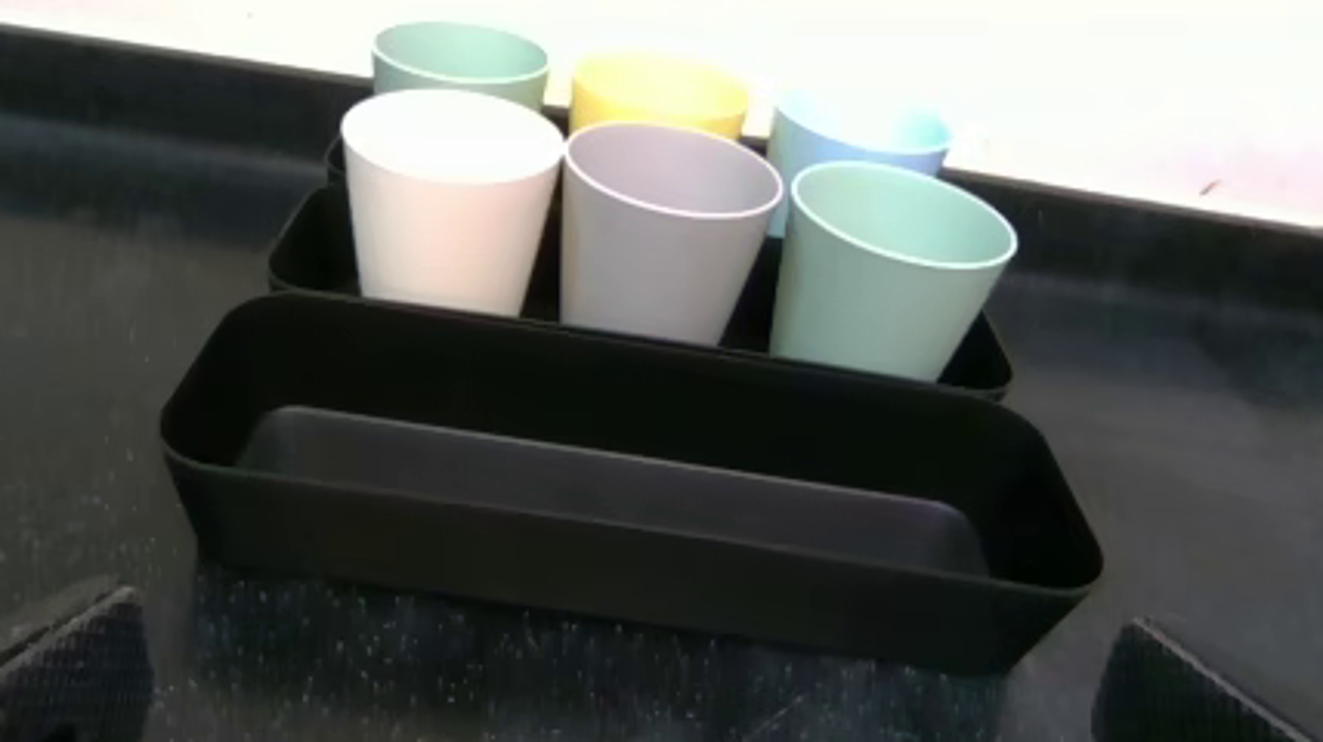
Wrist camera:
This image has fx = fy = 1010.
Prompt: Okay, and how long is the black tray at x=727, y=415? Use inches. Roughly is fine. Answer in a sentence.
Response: The longest visible dimension of the black tray at x=727, y=415 is 11 in.

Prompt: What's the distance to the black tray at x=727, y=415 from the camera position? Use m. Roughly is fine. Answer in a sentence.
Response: The black tray at x=727, y=415 appears at a camera distance of 0.34 m.

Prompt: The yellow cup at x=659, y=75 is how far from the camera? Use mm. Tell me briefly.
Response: The depth of the yellow cup at x=659, y=75 is 451 mm.

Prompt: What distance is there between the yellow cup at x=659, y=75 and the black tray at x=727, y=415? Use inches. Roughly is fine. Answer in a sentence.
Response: The real-world distance between the yellow cup at x=659, y=75 and the black tray at x=727, y=415 is approximately 7 in.

